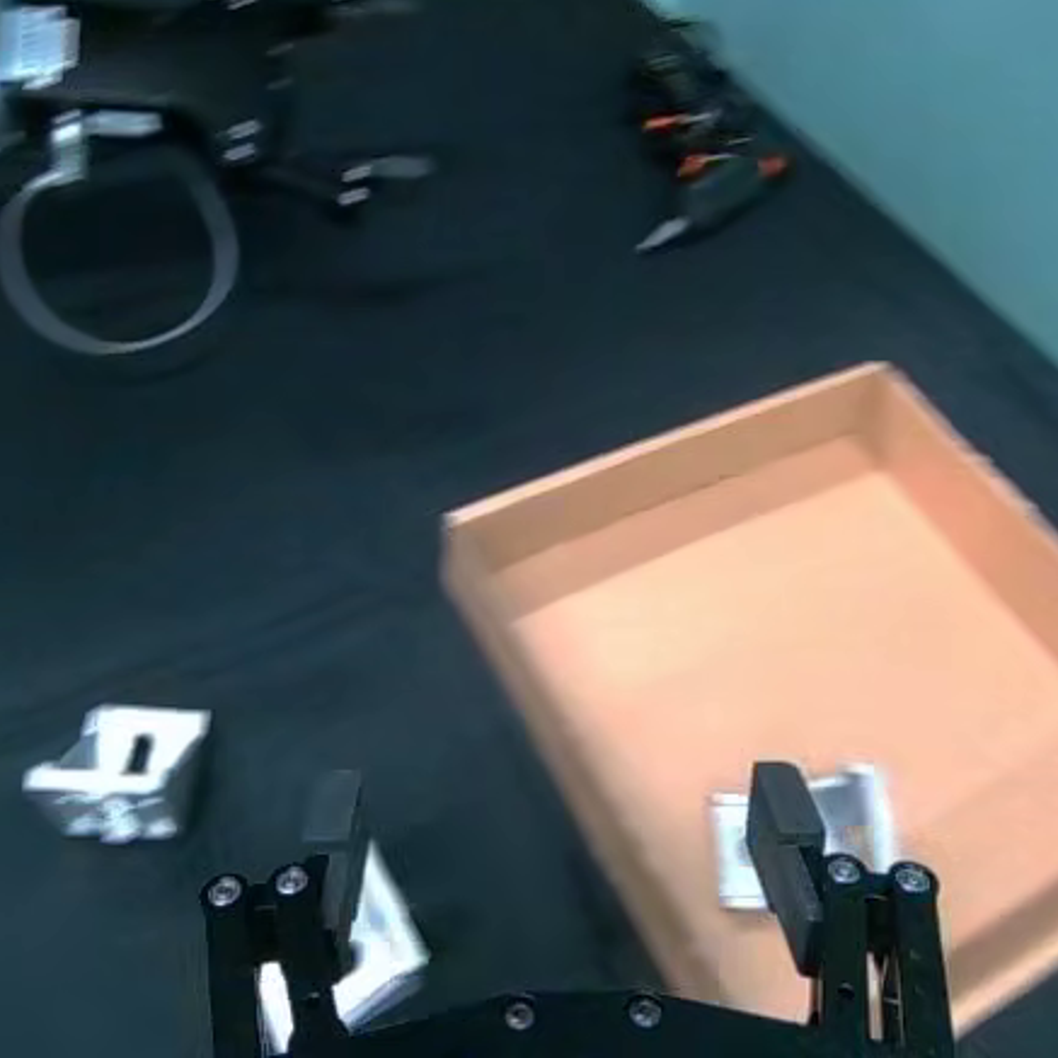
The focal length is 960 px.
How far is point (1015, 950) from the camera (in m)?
0.271
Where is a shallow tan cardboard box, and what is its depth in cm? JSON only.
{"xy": [802, 575], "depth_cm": 37.3}
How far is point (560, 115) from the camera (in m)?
0.560
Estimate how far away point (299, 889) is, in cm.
13.4
